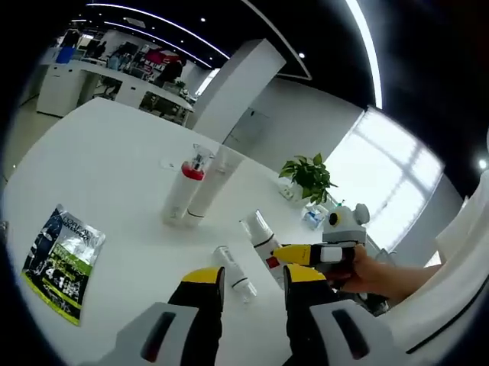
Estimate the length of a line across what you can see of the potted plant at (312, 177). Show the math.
Real size ~ 35.5 cm
Opposite edges: (292, 159), (329, 193)
Size in pixels = sqrt((329 - 292)**2 + (193 - 159)**2) = 50 px
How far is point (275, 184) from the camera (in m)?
1.216
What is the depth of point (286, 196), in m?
1.027
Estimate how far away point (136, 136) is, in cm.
45.5
